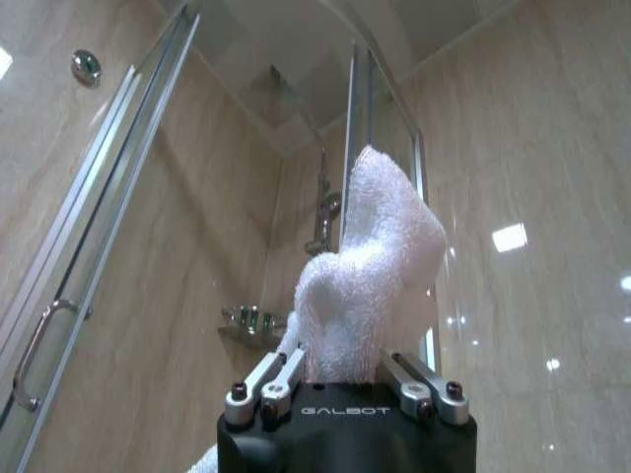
How far apart are the towel near [365, 275] and point [157, 359] in real space, point to point? Answer in centimeters. 120.2cm
Work out how far point [506, 237] is from point [95, 133]. Answer in centimeters. 143.0cm
How far are point [426, 148] and point [416, 62] from each other? Answer in centimeters. 39.0cm
